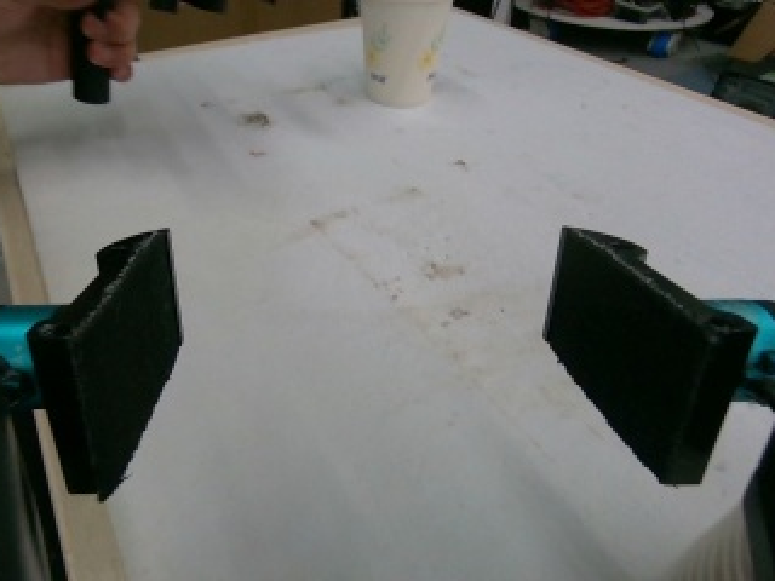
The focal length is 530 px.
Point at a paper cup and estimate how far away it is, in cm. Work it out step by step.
Location: (388, 32)
Endpoints: (364, 53), (437, 53)
Span in the image = 437 - 364 = 73 px
Physical span ~ 5.5 cm
Depth = focal length * physical span / span in the image = 530 * 5.5 / 73 = 39.9 cm
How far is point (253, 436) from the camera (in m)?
0.194
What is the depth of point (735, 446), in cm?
19.0
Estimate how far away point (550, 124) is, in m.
0.391
